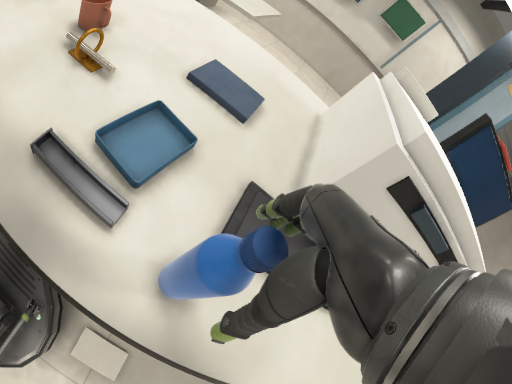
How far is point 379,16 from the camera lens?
8.294ft

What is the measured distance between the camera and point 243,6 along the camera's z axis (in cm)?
148.6

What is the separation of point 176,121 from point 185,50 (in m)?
0.362

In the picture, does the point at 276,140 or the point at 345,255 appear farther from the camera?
the point at 276,140

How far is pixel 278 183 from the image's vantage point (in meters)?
0.621

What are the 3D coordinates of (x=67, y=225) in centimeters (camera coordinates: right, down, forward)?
(-30.8, 5.5, 28.9)

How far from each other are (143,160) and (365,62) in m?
4.100

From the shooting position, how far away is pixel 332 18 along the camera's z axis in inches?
115.84

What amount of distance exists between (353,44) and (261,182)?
380.7cm

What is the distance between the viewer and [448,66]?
2595 millimetres

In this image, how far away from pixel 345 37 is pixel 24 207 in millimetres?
4214

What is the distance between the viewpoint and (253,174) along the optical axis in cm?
58.2

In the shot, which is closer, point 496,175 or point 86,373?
point 86,373

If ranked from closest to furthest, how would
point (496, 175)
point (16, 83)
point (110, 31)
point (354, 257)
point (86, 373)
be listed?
point (354, 257) < point (16, 83) < point (110, 31) < point (86, 373) < point (496, 175)

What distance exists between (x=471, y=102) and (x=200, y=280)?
2.886m

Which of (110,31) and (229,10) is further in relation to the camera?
(229,10)

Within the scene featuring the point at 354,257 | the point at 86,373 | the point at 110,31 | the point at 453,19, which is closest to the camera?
the point at 354,257

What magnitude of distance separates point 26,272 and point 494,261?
6024 millimetres

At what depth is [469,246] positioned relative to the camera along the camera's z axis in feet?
1.582

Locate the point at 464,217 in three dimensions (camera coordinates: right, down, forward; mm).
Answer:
(549, 67, 435)

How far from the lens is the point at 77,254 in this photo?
283 millimetres

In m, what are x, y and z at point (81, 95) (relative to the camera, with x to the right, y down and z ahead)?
(-0.389, -0.215, 0.384)

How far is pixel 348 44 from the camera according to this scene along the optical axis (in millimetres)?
3125
